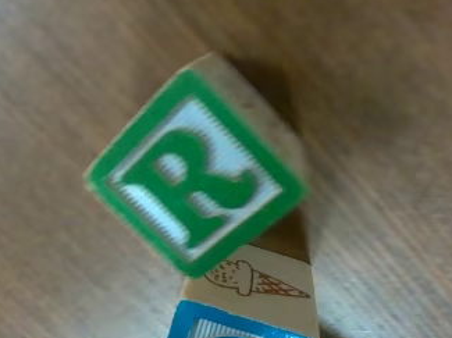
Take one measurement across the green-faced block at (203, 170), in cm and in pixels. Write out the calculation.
Physical size ≈ 3.0 cm
Endpoints: (143, 110), (263, 230)
Size in the image = sqrt((263 - 143)^2 + (230 - 110)^2) = 170 px
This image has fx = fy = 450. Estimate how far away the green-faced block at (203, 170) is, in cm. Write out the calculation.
Distance = focal length * physical size / size in the image = 450 * 3.0 / 170 = 7.9 cm
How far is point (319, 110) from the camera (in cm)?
10.1
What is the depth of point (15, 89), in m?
0.112
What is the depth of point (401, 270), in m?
0.113
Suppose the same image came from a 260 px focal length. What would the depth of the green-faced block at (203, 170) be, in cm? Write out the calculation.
Distance = focal length * physical size / size in the image = 260 * 3.0 / 170 = 4.6 cm
